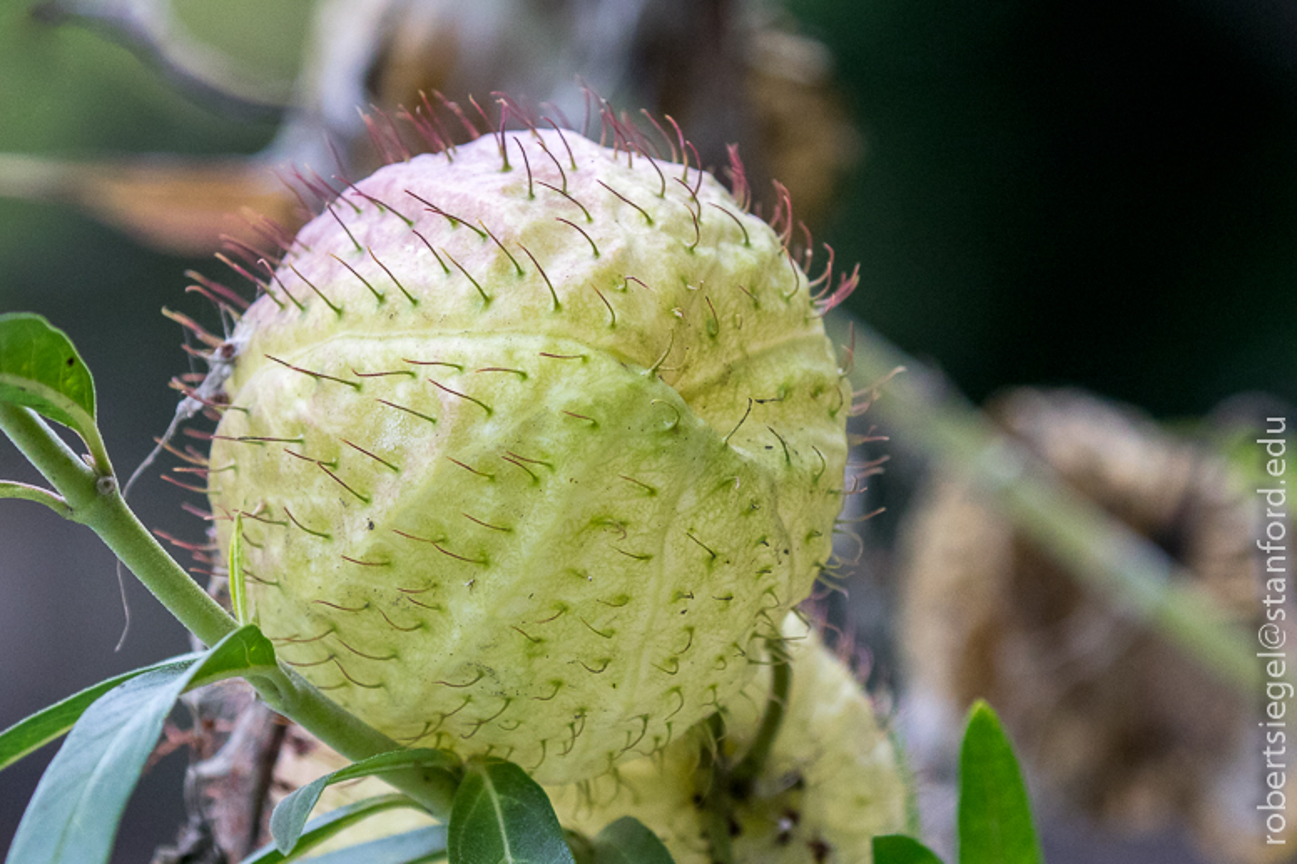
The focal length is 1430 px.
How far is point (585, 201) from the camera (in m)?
0.141
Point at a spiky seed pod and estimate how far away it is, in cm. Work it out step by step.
Pixel: (532, 448)
Edges: (396, 734), (667, 167)
Size in pixels = √((667 - 396)² + (734 - 167)²) = 628 px
Real size ≈ 6.1 cm
Distance = focal length × real size / size in pixels = 1430 × 6.1 / 628 = 13.9 cm
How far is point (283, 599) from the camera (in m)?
0.141
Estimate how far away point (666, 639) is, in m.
0.139
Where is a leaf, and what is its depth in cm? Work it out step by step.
Pixel: (365, 767)
Edges: (271, 823), (443, 751)
Size in pixels = √((443 - 271)² + (823 - 751)²) = 186 px
Real size ≈ 1.7 cm
Distance = focal length × real size / size in pixels = 1430 × 1.7 / 186 = 13.1 cm
